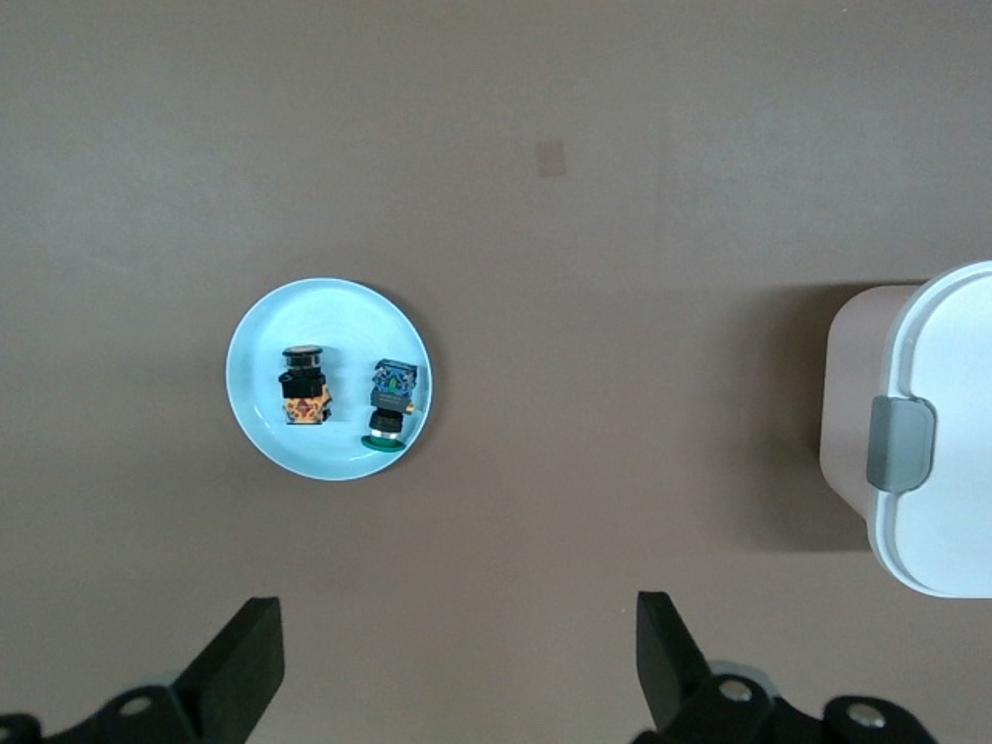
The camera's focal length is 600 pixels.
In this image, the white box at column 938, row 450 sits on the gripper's right.
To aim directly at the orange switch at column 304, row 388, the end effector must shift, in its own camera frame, up.
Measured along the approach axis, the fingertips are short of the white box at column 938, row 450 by 0.232 m.
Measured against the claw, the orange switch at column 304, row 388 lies left.
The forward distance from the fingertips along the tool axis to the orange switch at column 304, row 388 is 0.358 m.
